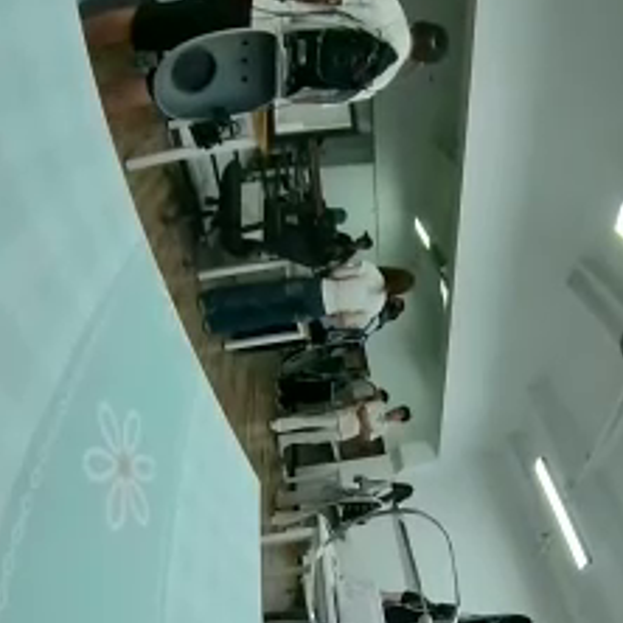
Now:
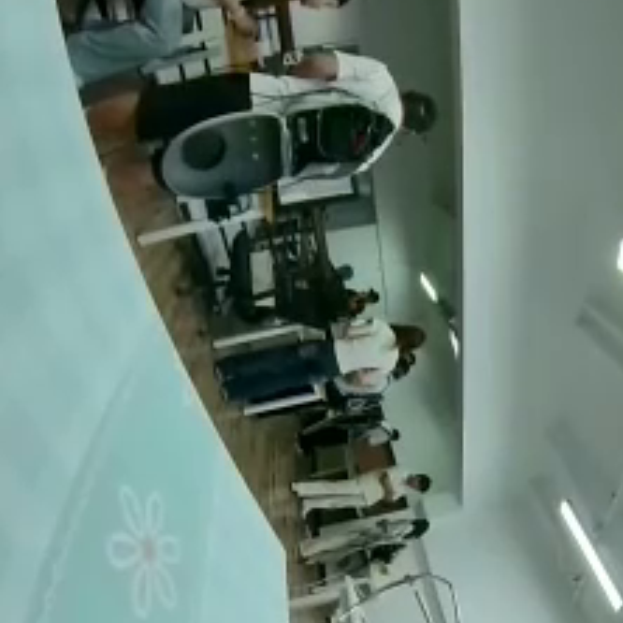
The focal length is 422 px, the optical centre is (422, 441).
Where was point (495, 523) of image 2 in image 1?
[469, 473]
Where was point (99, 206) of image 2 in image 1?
[93, 126]
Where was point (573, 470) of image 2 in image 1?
[551, 428]
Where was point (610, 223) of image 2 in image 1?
[612, 184]
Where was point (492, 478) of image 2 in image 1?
[470, 429]
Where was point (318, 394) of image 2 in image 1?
[302, 333]
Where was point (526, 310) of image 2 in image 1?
[519, 264]
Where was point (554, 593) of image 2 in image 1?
[522, 547]
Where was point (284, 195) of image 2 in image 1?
[280, 124]
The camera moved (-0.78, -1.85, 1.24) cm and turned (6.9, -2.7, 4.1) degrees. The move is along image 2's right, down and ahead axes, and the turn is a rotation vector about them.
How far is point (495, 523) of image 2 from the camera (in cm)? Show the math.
Same point in image 1: (469, 473)
Lens distortion: small
Without the rotation = (469, 473) rotated by (-6.9, 2.7, -4.1) degrees = (494, 521)
Shift in y = 521 - 523 = -2 px, too small to triangulate
Depth by eye: about 489.3 cm
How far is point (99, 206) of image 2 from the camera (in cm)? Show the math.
Same point in image 1: (93, 126)
Lens distortion: too large to triangulate
Depth by eye: about 42.0 cm
